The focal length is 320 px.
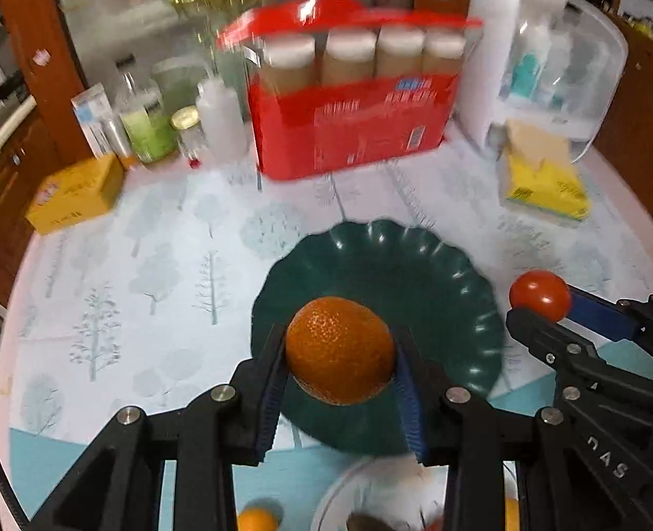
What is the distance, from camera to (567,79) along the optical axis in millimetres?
352

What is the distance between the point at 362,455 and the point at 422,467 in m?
0.06

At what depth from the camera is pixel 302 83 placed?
0.30 m

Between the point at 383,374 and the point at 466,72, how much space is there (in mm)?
495

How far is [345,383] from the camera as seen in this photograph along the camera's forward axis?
95mm

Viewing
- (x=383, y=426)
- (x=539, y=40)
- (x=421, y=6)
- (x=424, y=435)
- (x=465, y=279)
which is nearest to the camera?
(x=424, y=435)

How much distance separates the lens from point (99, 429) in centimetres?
24.4

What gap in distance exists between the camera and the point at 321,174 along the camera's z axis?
1.420 ft

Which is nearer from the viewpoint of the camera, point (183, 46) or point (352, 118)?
point (352, 118)

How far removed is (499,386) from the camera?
0.27 m

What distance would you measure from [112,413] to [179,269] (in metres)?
0.19

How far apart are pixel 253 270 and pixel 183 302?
8.8cm

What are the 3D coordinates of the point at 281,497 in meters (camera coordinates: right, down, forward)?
(-0.040, 0.200, 0.222)

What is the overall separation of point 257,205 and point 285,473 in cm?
31.4

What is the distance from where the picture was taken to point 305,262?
0.33m

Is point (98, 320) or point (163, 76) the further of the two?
point (163, 76)

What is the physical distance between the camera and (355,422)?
0.25 metres

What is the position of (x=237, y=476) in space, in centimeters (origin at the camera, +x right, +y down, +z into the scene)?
(-8.0, 18.7, 23.2)

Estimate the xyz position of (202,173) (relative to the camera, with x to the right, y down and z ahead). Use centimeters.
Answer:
(-19.0, -13.8, 45.0)

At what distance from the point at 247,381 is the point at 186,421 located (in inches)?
0.90

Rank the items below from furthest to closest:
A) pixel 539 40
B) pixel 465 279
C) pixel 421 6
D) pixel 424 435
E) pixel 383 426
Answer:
pixel 421 6
pixel 539 40
pixel 465 279
pixel 383 426
pixel 424 435

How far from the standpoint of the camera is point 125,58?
12.46 inches

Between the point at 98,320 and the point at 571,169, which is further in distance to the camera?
the point at 571,169
